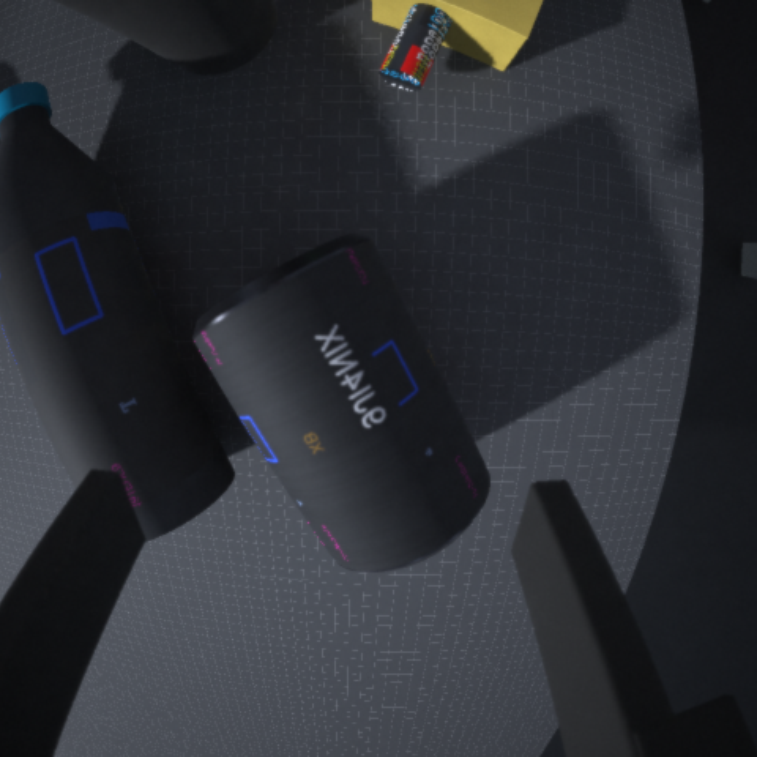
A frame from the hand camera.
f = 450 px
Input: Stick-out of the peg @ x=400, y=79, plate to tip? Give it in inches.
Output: 1.4 inches
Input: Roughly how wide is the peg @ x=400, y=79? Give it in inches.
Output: 0.7 inches
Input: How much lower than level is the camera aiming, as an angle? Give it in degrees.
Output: 75 deg
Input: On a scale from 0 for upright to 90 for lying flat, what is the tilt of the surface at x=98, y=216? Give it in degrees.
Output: 18 deg
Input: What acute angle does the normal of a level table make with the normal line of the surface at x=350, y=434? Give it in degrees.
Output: 7 deg
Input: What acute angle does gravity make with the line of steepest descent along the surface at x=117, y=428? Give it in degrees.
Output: 60 deg
